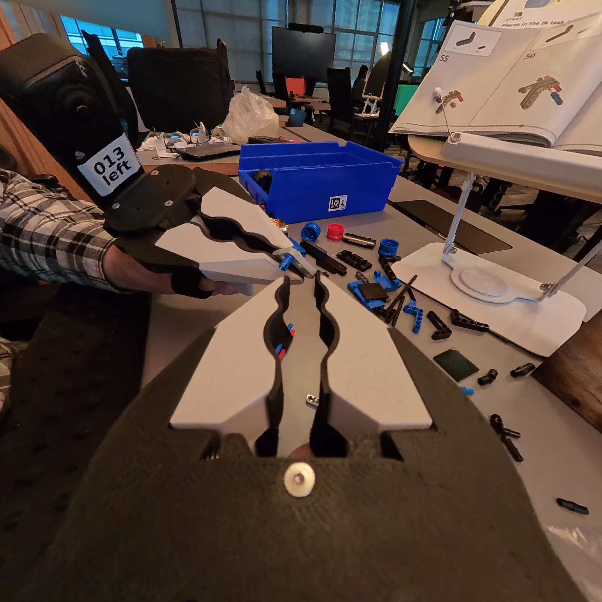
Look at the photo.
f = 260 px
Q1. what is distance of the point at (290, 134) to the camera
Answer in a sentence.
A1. In camera coordinates, the point at (290, 134) has a depth of 113.3cm.

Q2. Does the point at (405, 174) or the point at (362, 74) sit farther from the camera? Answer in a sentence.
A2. Given the point at (405, 174) and the point at (362, 74), the farther one from the lens is the point at (362, 74).

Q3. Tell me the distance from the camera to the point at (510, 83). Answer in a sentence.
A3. Looking through the camera, the point at (510, 83) is about 26.7cm away.

